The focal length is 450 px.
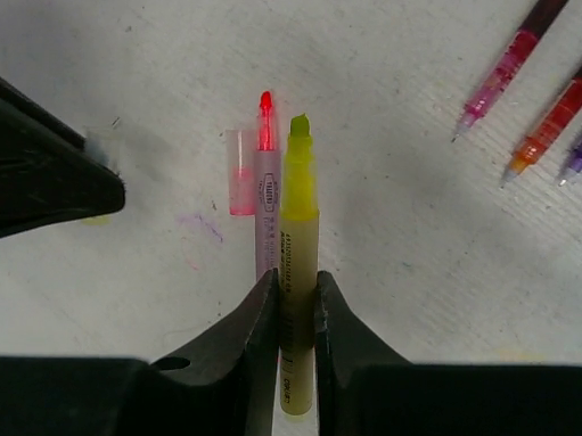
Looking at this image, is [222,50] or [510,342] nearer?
[510,342]

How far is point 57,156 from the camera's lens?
0.523 feet

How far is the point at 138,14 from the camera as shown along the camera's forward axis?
0.720 ft

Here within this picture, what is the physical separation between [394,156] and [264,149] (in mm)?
57

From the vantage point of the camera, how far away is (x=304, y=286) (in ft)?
0.416

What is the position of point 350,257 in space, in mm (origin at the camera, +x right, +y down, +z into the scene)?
(27, 18, 202)

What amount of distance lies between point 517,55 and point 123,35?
179 mm

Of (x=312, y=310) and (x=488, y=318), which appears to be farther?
(x=488, y=318)

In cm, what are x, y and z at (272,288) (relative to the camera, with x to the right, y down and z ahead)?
(-0.5, 2.0, 12.7)

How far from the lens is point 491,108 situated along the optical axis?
0.579 ft

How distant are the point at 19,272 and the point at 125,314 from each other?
0.073 metres

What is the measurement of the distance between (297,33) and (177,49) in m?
0.060

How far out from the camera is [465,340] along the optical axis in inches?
7.51

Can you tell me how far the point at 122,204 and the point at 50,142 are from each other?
3.6 centimetres

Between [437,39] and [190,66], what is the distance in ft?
0.369

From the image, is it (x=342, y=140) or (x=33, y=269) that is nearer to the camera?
(x=342, y=140)

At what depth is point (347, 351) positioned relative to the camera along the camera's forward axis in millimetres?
82

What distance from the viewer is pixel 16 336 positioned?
0.891ft

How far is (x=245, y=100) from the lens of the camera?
208 millimetres

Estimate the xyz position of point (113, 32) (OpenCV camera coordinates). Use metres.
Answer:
(-0.087, -0.091, 0.225)

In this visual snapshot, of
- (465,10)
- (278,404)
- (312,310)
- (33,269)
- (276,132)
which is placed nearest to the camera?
(312,310)

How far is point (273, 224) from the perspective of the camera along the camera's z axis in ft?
0.665

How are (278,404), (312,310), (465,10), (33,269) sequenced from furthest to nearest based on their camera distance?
1. (33,269)
2. (278,404)
3. (465,10)
4. (312,310)
